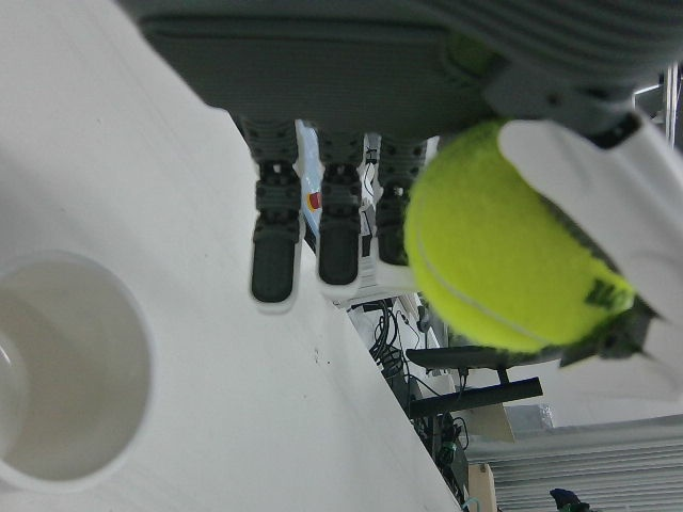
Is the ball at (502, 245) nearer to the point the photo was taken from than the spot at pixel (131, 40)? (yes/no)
Yes.
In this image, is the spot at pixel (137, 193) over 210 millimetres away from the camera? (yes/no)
Yes.
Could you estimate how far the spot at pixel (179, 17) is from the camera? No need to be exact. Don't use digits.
Eighty-two millimetres.
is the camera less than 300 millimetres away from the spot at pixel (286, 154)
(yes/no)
Yes.
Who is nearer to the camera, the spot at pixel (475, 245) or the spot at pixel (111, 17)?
The spot at pixel (475, 245).
